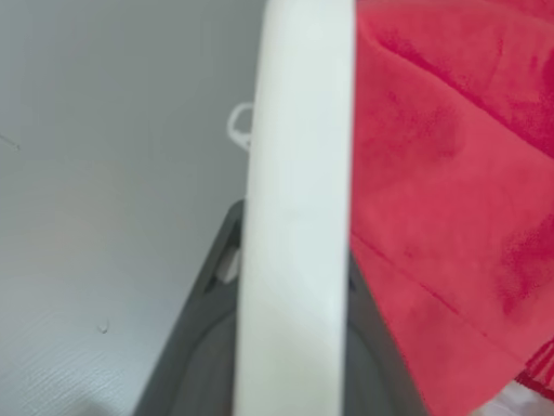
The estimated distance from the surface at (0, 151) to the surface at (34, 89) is 2.8 centimetres.
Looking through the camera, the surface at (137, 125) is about 22.4 centimetres away.
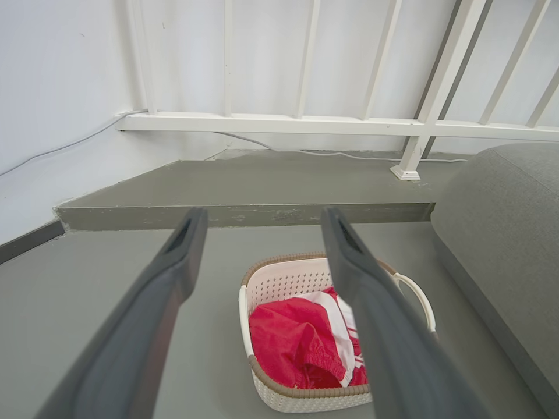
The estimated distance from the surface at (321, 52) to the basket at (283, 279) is 73.3 centimetres.
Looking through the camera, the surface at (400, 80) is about 100.1 centimetres away.
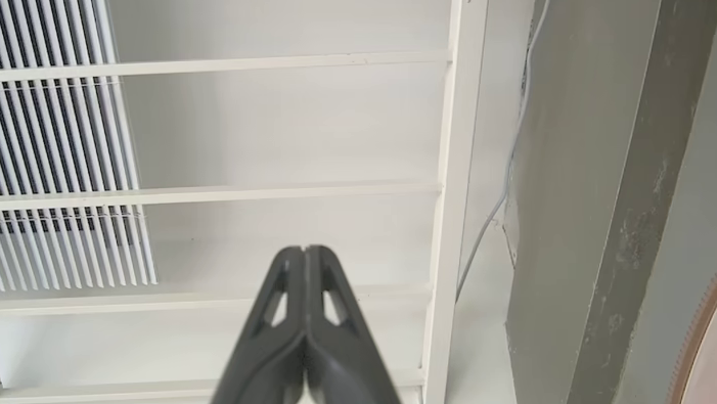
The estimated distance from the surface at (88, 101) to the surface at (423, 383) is 75.7 centimetres.
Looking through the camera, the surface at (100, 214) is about 80.9 centimetres away.
